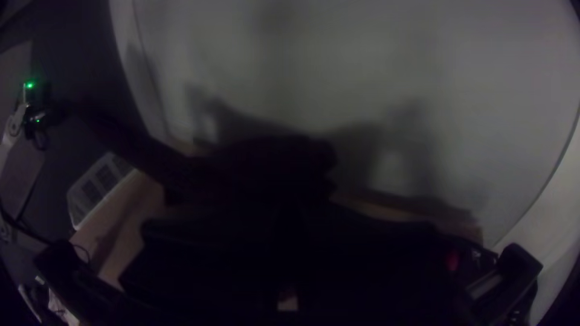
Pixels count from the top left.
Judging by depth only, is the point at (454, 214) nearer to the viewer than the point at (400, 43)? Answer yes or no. No.
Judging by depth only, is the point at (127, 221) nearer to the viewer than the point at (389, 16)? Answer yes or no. No.
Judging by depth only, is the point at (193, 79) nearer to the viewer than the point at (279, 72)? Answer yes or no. No.
